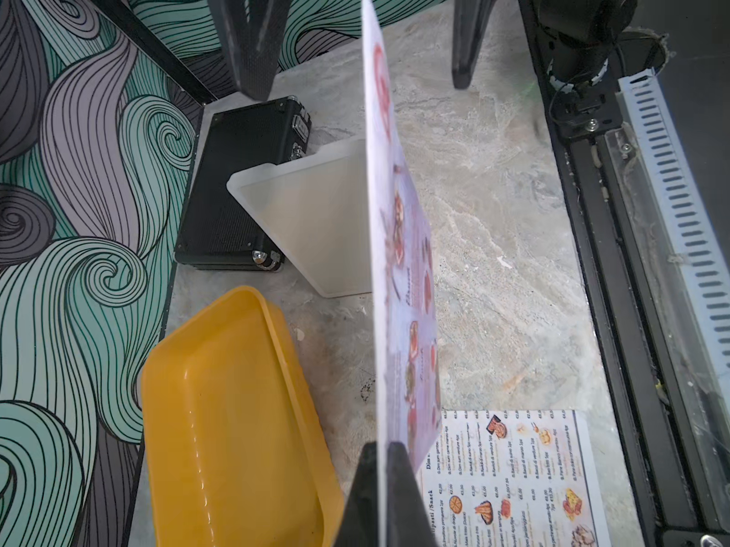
[INFO] sensor-to-frosted menu holder seen at [310, 222] distance: 35.3 cm
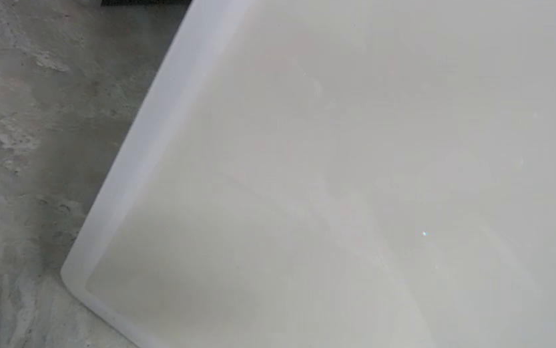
[INFO] sensor-to-surface at [197, 282] distance: 15.1 cm
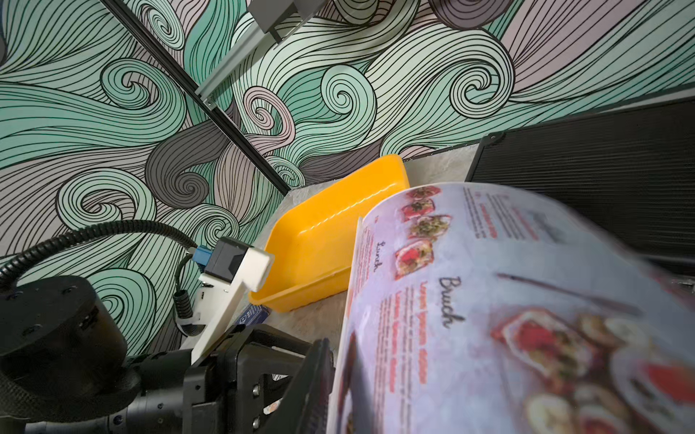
[INFO] sensor-to-surface at [519, 180] distance: 30.8 cm
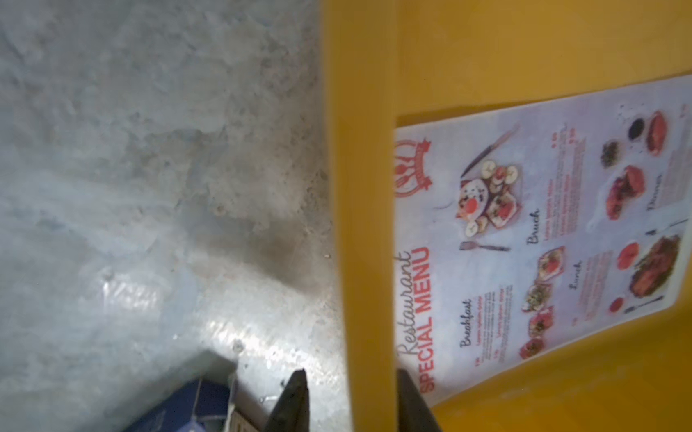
[INFO] sensor-to-marble table seen at [109, 185] distance: 9.1 cm
